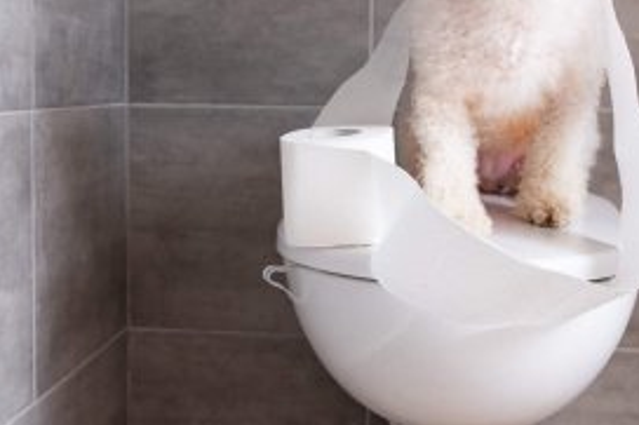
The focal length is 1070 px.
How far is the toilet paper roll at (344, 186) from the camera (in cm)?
113.7
